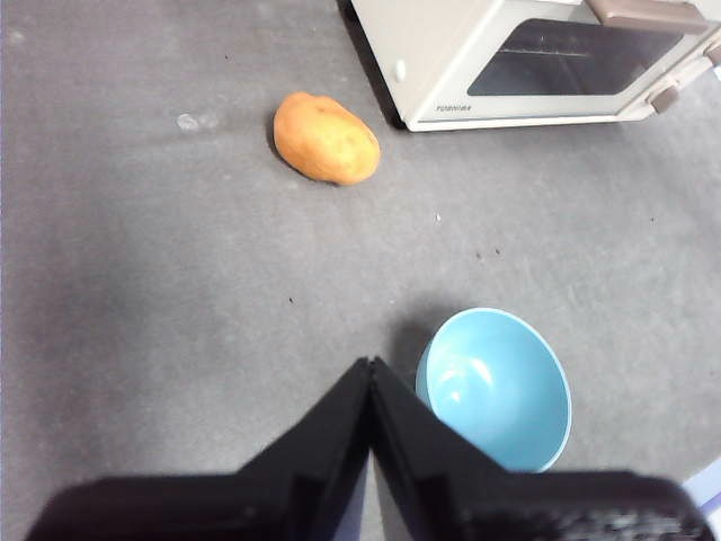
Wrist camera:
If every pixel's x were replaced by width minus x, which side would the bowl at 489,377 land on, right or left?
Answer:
Left
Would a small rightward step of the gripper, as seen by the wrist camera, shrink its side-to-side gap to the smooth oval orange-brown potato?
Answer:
No
